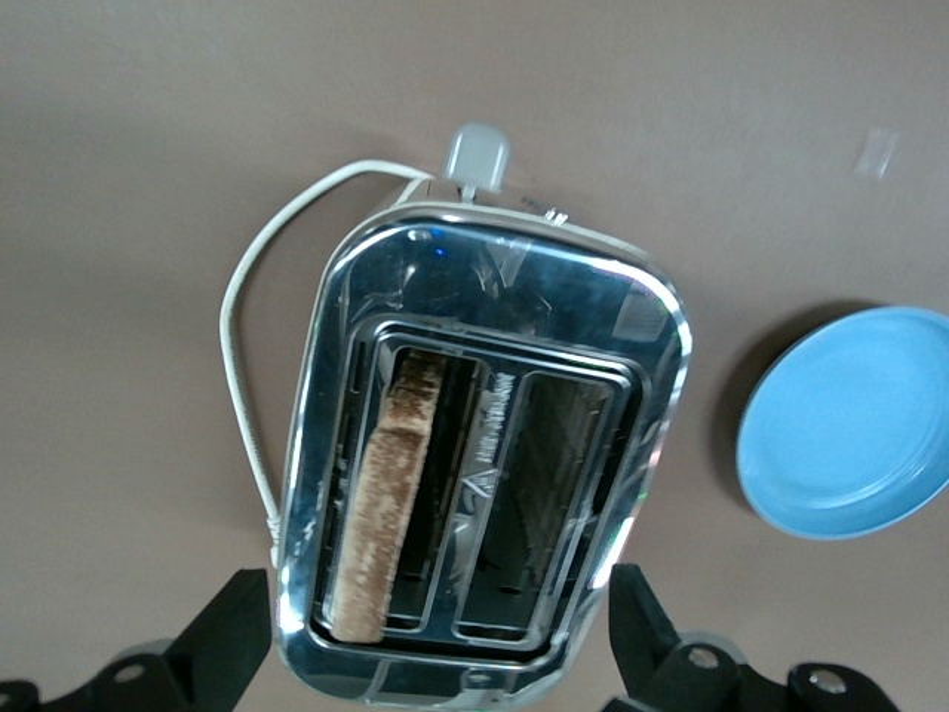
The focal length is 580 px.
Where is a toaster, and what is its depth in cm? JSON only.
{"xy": [496, 359], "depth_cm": 22.4}
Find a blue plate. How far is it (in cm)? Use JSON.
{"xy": [845, 423], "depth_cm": 45.5}
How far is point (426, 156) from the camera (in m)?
0.366
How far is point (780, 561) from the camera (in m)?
0.511
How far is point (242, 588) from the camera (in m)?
0.137
